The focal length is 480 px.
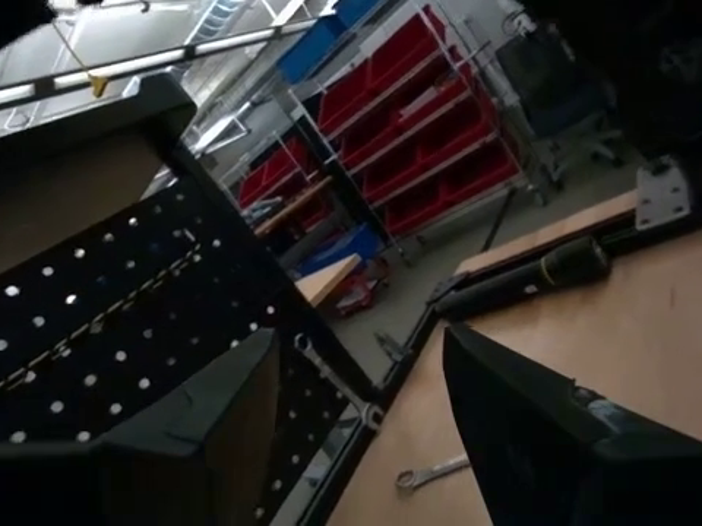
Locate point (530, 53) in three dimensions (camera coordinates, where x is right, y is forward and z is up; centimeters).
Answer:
(117.6, 317.9, 138.4)

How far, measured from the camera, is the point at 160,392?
415mm

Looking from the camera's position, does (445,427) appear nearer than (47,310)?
No

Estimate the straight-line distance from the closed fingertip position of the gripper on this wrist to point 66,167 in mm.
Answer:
357

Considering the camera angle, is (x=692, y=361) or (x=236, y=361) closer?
(x=236, y=361)

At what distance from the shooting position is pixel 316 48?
3557 millimetres

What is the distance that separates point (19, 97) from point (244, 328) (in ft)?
9.78

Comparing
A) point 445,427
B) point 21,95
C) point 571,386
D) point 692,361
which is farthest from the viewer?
point 21,95

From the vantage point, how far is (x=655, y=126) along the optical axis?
468 millimetres

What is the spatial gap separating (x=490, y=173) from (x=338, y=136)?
3.960 ft

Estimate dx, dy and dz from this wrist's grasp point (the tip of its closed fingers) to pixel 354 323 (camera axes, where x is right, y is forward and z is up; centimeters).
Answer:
(1.7, 333.6, -42.1)

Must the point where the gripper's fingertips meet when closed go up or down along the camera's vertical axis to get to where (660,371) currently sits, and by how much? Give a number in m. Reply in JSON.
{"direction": "down", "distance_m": 0.064}

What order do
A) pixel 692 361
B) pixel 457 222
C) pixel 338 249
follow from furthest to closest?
pixel 457 222 > pixel 338 249 > pixel 692 361

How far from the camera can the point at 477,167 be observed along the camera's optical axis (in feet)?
11.55

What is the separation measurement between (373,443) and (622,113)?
0.43m

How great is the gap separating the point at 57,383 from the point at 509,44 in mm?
3518

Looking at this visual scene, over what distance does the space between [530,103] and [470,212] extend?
1.08m

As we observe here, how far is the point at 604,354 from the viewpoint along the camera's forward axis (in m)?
0.43

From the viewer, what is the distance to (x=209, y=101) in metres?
4.67

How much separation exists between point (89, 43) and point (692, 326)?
414.8 cm

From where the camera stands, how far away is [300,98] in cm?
381.6

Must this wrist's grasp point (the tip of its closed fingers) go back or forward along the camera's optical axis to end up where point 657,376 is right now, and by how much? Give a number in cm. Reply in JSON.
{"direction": "forward", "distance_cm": 26.1}

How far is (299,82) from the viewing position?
3.73 metres

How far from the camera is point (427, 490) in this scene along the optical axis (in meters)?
0.41

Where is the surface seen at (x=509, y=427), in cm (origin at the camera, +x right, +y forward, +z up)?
(2.7, 8.2, -2.8)

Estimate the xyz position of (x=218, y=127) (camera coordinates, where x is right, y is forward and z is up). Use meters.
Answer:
(-1.342, 4.719, 1.368)

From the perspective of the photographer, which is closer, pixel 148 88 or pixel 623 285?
pixel 148 88
